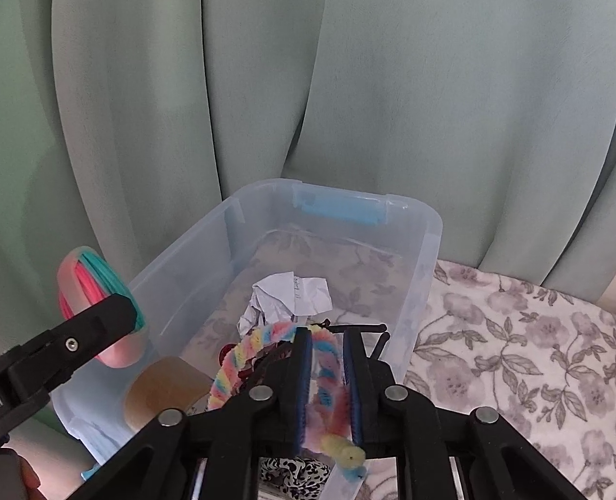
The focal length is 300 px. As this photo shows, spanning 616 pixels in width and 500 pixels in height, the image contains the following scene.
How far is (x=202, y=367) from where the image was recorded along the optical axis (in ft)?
1.05

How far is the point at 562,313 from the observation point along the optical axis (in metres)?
0.31

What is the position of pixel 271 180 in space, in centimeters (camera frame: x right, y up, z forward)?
(-4.0, 7.6, 32.0)

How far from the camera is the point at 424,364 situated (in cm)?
29.9

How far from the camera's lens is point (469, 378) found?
0.896 ft

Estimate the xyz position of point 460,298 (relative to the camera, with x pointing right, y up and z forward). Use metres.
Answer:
(0.206, -0.066, 0.362)

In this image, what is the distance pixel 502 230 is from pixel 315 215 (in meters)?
0.24

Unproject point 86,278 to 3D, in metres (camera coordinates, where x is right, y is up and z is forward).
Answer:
(-0.105, -0.013, 0.112)

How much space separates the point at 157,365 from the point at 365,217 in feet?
0.76

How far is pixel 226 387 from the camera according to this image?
13.1cm

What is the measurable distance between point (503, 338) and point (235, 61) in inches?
18.07

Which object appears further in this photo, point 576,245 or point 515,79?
point 576,245

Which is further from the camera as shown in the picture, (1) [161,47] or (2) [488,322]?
(2) [488,322]

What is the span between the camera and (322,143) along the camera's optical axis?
34.7 cm

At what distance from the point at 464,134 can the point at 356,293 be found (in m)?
0.24

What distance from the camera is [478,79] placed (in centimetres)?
22.6

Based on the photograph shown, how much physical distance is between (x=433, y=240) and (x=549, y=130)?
0.593 feet

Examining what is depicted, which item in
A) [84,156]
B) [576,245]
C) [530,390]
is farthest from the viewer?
[576,245]

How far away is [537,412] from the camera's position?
217mm

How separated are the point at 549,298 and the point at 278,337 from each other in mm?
416

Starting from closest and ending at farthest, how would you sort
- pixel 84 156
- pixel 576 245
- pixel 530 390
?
pixel 84 156, pixel 530 390, pixel 576 245

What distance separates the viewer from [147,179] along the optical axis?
0.959 ft

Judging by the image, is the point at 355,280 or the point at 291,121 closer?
the point at 291,121
